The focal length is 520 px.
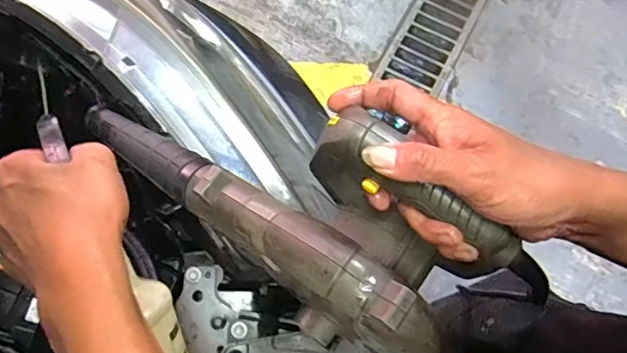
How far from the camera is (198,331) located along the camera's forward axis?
0.58 metres

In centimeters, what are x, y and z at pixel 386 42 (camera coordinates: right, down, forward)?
(24.5, -45.8, 179.3)

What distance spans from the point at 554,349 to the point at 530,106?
58.73 inches

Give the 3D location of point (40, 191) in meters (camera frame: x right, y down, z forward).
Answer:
(-0.159, 0.009, 0.294)

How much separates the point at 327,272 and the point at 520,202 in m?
0.12

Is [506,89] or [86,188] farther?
[506,89]

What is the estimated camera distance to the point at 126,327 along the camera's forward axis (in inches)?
10.02

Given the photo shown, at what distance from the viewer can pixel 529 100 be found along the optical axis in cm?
178.6

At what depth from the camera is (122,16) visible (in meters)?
0.58

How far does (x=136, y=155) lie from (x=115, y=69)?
146 millimetres

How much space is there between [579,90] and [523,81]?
184 millimetres

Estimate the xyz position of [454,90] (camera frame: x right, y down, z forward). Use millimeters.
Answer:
(464, -285, 1757)

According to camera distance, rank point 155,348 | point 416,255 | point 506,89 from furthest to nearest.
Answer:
point 506,89, point 416,255, point 155,348

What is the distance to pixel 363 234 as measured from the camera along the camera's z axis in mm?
402

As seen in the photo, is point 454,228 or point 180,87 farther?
point 180,87

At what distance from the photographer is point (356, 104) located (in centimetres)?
35.8

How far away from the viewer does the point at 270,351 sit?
579mm

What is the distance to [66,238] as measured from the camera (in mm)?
277

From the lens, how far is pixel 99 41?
1.856ft

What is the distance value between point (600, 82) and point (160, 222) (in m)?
1.70

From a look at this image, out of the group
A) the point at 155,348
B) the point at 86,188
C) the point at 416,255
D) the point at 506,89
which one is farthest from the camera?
the point at 506,89

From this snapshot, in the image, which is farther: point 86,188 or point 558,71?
point 558,71

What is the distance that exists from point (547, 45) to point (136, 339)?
6.347 feet
